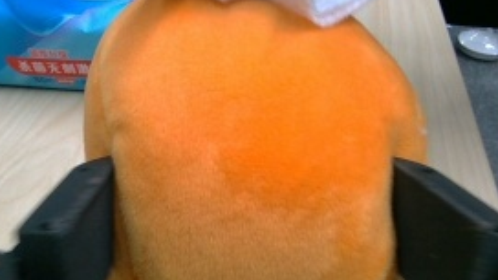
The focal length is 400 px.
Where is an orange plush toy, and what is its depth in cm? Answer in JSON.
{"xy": [253, 114], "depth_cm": 7.8}
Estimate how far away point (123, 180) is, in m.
0.080
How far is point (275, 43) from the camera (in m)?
0.087
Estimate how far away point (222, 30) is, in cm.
8.5
